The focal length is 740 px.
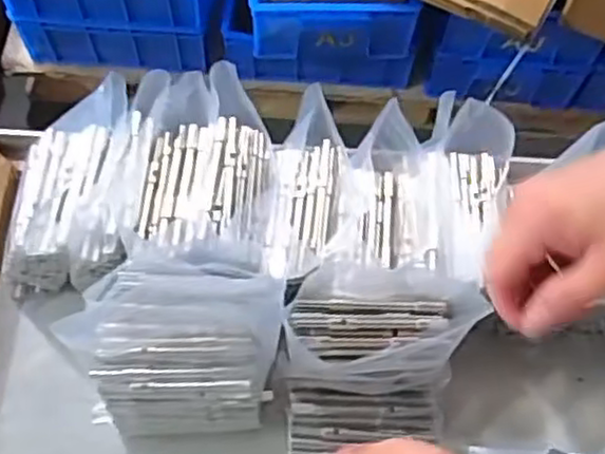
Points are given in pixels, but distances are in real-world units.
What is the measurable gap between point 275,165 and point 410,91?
0.805 m

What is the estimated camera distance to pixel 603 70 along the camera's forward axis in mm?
1213

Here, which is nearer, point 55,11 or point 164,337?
point 164,337

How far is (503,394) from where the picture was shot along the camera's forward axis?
2.079 ft

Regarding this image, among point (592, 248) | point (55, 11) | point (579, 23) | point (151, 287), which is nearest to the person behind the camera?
point (592, 248)

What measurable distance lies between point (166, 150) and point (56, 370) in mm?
206

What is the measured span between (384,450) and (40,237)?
0.305m

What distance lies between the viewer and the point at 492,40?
1.170 metres

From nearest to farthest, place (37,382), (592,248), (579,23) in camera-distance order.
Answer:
1. (592,248)
2. (37,382)
3. (579,23)

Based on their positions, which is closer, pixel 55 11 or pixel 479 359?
pixel 479 359

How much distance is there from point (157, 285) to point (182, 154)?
12.0cm

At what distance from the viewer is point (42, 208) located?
59.0 cm

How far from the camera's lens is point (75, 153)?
610 millimetres

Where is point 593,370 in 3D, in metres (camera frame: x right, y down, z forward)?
(0.249, 0.122, 0.639)

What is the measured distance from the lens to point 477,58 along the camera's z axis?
1.213 meters

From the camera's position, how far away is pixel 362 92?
52.72 inches

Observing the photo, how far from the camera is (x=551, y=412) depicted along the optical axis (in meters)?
0.629

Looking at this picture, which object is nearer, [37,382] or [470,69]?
[37,382]

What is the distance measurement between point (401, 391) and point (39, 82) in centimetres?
108.8

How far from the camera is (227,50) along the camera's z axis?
126.6cm

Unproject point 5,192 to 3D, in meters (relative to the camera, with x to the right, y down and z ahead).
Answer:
(-0.274, -0.032, 0.675)

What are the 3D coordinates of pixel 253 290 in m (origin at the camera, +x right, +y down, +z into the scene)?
(-0.037, 0.048, 0.554)

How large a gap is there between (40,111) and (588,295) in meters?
1.264
